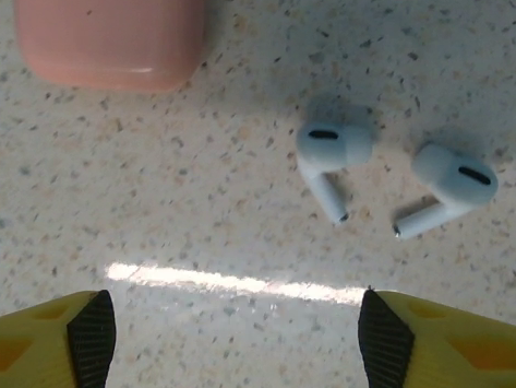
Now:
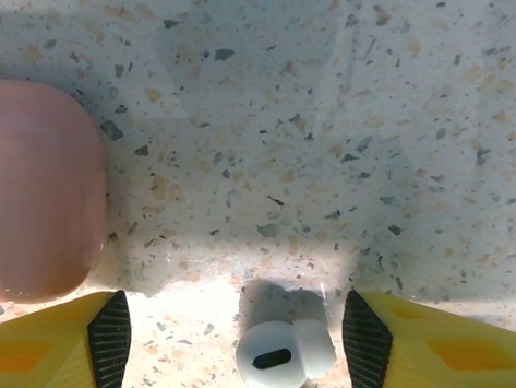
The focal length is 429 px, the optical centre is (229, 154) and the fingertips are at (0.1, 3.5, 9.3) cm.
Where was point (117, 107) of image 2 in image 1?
out of view
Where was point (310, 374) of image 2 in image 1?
[350, 158]
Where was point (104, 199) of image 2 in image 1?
[202, 25]
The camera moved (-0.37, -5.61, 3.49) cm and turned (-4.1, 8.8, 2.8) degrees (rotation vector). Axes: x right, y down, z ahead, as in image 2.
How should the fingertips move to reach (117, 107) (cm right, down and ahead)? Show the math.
In image 1: out of view, so can't triangulate
Depth: about 8.8 cm
Right of the camera = (x - centre x) * depth / focal length = (117 - 229) * 8.8 / 429 = -2.3 cm
Down from the camera = (y - centre y) * depth / focal length = (107 - 154) * 8.8 / 429 = -1.0 cm
Offset = (right, down, depth) - fingertips = (-2.3, -1.0, 8.8) - (0.1, 3.5, 9.3) = (-2.4, -4.5, -0.5) cm
Between the fingers? no
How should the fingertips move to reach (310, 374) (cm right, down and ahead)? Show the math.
In image 1: (350, 158)
Lens distortion: small
Corrected for the turn = (350, 158) rotated by (4.1, -8.8, -2.8) degrees = (281, 123)
Parallax in y = 123 - 374 = -251 px
Pixels from centre = 123 - 154 = -31 px
Depth = (focal length * move down - pixels from centre * move ahead) / parallax = (429 * (-5.61) - (-31) * 3.49) / (-251) = (-2406.69 - (-108.19)) / (-251) = -2298.5 / (-251) = 9.2 cm
Right of the camera = (x - centre x) * depth / focal length = (310 - 229) * 9.2 / 429 = 1.7 cm
Down from the camera = (y - centre y) * depth / focal length = (374 - 154) * 9.2 / 429 = 4.7 cm
Offset = (right, down, depth) - fingertips = (1.7, 4.7, 9.2) - (0.1, 3.5, 9.3) = (1.6, 1.2, -0.1) cm
Between the fingers? maybe
